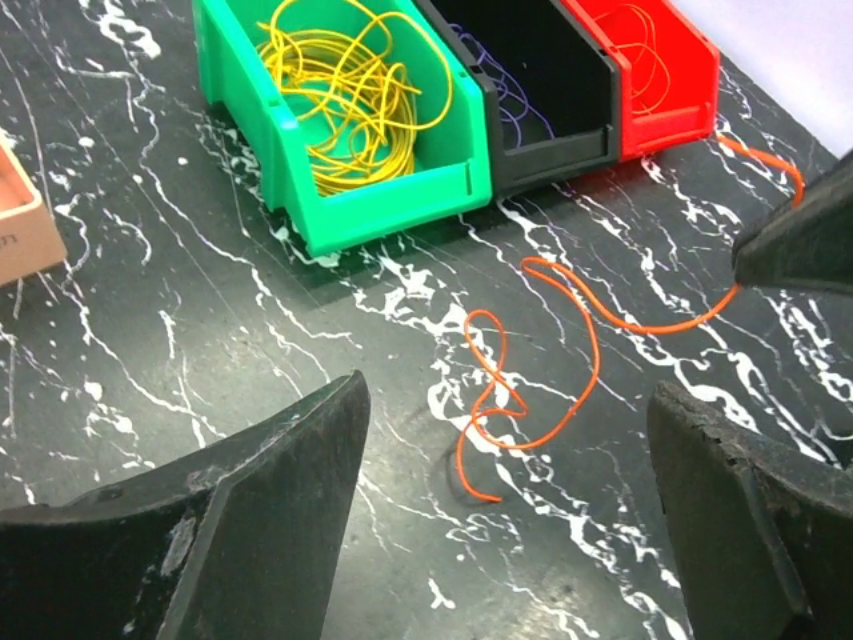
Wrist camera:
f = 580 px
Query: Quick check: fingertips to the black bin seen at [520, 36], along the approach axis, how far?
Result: approx. 37.8 centimeters
